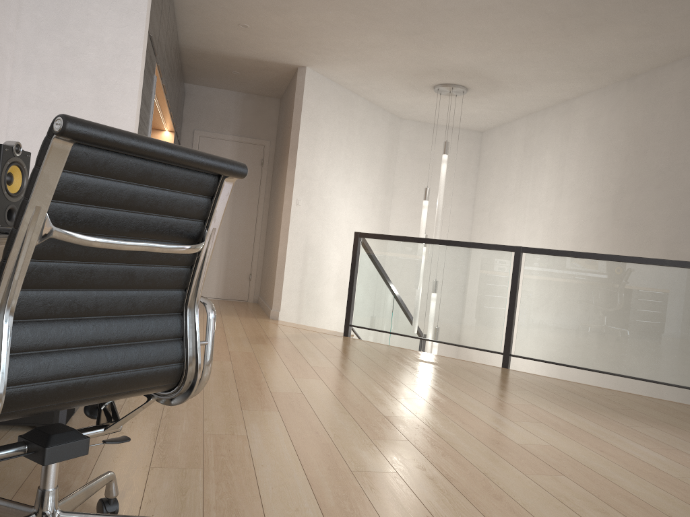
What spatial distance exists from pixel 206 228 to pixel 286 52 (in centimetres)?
495

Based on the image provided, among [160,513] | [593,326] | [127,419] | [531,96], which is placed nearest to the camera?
[127,419]

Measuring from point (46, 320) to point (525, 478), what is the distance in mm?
1912

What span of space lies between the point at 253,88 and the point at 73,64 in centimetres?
456

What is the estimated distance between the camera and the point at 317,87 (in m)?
6.50

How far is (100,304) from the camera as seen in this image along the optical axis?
123 centimetres

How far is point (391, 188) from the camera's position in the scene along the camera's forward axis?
322 inches

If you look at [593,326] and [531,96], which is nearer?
[593,326]

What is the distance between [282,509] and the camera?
184cm

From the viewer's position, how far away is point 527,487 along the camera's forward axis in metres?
2.26

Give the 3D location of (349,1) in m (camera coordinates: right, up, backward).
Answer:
(0.03, 1.95, -4.53)

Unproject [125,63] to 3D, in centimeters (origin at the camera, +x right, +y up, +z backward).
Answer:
(-114, 101, -310)

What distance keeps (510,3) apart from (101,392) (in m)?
4.06

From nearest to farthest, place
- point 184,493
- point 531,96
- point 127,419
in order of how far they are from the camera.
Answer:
point 127,419, point 184,493, point 531,96

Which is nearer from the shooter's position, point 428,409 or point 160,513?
point 160,513

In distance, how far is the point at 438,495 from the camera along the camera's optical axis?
209cm

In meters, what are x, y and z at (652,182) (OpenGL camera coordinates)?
(2.65, 0.66, -5.14)

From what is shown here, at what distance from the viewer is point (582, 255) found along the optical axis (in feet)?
15.1

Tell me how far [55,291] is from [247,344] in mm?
3607

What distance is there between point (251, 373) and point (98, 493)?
187 cm

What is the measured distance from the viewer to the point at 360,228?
24.9ft

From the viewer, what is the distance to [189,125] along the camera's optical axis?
7582mm
